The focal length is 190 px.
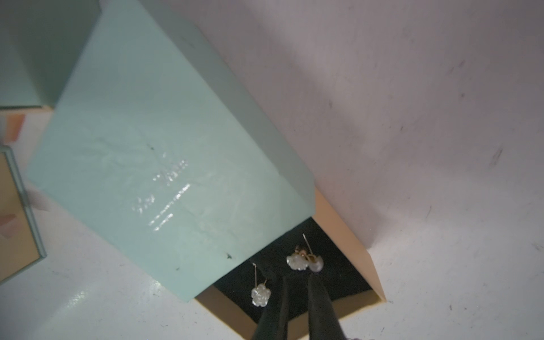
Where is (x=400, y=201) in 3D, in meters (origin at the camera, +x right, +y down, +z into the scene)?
(0.072, 0.015, 0.113)

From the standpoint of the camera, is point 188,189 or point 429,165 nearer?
point 188,189

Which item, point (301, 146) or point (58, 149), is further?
point (301, 146)

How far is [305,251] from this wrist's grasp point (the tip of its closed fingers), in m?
0.021

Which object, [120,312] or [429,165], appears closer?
[429,165]

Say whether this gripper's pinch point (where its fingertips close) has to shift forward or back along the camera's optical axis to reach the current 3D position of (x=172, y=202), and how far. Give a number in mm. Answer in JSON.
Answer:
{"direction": "back", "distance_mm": 18}

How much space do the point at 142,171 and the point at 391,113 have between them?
115 millimetres

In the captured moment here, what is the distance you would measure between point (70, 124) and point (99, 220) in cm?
3.8

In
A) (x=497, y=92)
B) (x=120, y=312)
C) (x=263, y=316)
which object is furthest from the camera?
(x=120, y=312)

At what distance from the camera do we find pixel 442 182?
10.6 cm

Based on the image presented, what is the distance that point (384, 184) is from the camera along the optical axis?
110 mm

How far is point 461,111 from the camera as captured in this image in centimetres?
9.3

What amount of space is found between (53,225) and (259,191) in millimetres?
183

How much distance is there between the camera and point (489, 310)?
13.5 centimetres

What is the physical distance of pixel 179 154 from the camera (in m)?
0.068

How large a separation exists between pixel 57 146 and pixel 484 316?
0.860 ft

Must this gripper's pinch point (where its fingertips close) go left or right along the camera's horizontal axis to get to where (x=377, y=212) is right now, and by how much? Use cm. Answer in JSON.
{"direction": "right", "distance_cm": 5.6}

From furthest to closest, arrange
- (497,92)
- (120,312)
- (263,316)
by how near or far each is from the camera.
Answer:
(120,312) → (497,92) → (263,316)

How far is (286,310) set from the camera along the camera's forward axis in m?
0.074

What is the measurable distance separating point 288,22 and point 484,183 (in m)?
0.130

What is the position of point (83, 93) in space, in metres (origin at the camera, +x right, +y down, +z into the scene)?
(-0.063, -0.024, 0.062)

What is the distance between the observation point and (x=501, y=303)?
132 millimetres

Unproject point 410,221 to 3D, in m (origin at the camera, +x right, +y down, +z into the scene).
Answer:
(0.081, 0.027, 0.116)

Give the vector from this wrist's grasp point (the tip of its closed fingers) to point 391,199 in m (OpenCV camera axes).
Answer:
(0.062, -0.037, 0.018)

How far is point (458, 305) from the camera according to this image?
136mm

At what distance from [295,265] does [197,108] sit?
0.093 metres

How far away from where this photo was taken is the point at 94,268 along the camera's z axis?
158 mm
